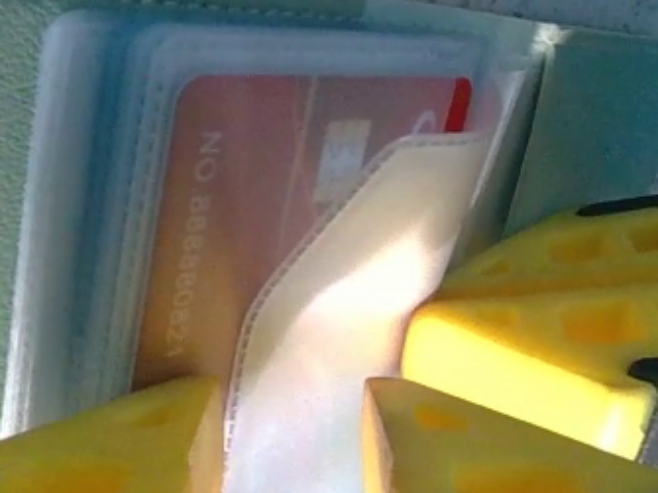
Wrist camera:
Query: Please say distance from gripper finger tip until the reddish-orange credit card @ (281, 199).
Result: ~0.027 m.
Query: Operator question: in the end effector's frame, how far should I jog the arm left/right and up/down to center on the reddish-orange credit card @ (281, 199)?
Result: Left 0.001 m / up 0.025 m.
